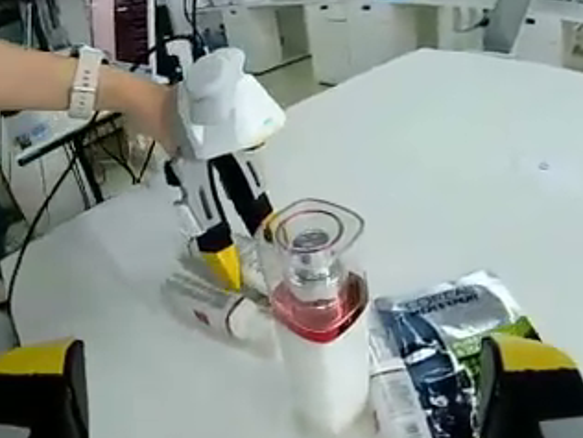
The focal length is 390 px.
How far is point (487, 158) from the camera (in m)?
0.48
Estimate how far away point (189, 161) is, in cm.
30.4
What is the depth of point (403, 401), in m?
0.20
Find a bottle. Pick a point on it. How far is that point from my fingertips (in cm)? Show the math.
Where the fingertips would meet: at (316, 328), depth ≈ 12.8 cm
Bottle: at (318, 289), depth ≈ 15.6 cm
Forward = object depth - fingertip depth = 15.6 - 12.8 = 2.8 cm
Right of the fingertips ≈ 0.3 cm
Down from the fingertips ≈ -0.5 cm
Straight-line distance = √(forward² + right² + down²) = √(2.8² + 0.3² + (-0.5)²) = 2.9 cm
